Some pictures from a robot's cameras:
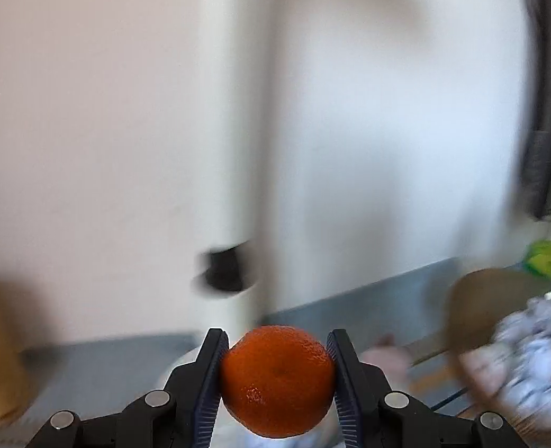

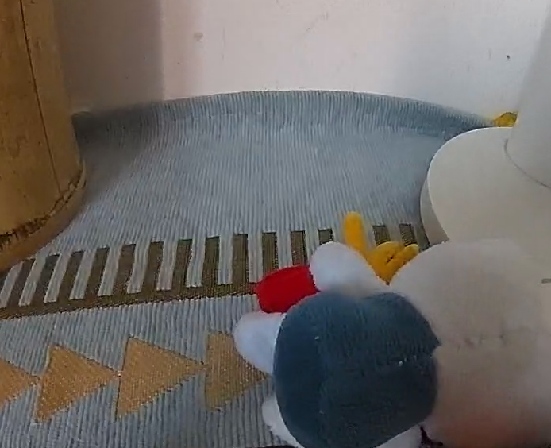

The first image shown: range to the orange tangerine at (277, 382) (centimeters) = 9
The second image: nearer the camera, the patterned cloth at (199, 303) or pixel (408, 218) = patterned cloth at (199, 303)
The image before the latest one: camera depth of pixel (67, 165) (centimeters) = 22
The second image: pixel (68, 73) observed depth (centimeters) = 22
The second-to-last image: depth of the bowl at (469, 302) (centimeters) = 32
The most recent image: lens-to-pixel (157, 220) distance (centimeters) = 19
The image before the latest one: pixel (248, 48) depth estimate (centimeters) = 19
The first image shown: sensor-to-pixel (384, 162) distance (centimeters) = 31
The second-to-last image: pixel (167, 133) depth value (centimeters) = 24
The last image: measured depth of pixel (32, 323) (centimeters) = 15
